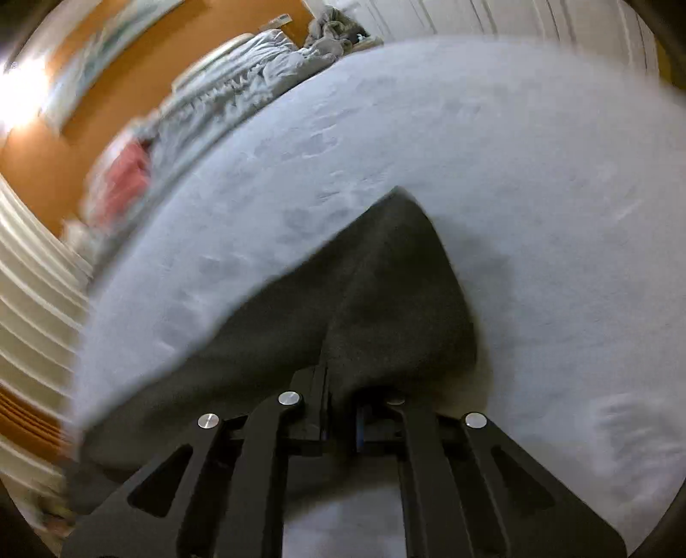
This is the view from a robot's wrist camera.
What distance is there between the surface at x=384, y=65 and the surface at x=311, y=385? 53.6 centimeters
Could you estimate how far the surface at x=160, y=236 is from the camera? 41.7 centimeters
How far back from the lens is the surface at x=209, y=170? 49.7 centimeters
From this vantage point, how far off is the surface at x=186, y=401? 14.7 centimeters
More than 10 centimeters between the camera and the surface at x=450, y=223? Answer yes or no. yes
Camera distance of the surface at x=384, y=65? 37.4 centimeters
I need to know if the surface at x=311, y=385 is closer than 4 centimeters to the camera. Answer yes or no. no
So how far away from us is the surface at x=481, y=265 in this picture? 10.5 centimeters
